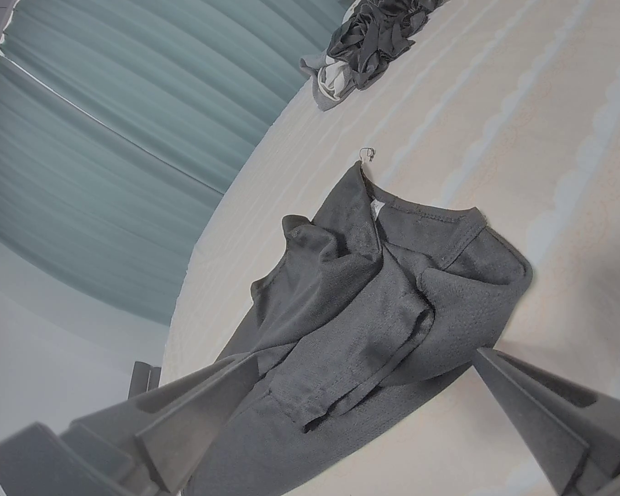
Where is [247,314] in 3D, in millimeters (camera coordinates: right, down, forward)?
(-88, 91, 324)

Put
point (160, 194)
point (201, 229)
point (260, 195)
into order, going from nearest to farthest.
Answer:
point (260, 195) < point (160, 194) < point (201, 229)

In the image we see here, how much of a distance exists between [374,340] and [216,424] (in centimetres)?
9.6

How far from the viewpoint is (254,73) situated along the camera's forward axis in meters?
1.30

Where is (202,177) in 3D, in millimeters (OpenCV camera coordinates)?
(-781, -488, 1626)

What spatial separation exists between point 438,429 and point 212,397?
4.06 inches

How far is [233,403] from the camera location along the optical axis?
0.08 meters

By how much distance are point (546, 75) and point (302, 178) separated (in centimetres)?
35.0

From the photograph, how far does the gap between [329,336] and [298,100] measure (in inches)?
40.26

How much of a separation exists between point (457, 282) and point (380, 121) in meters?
0.24

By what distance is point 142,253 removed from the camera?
188.4 centimetres

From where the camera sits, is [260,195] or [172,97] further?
[172,97]

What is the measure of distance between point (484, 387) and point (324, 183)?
28.2 centimetres

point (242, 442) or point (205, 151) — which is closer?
point (242, 442)

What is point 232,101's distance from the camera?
4.508 ft

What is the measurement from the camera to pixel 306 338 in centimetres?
19.9

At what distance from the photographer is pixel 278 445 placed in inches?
6.60

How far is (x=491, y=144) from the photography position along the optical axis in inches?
4.96

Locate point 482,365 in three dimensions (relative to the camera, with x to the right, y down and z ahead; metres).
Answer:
(0.065, 0.047, 0.071)

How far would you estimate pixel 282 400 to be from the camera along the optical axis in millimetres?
176

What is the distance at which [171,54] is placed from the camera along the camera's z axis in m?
1.11

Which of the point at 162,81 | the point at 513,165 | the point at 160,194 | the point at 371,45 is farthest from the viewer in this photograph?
the point at 160,194

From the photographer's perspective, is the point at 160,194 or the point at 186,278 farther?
the point at 160,194
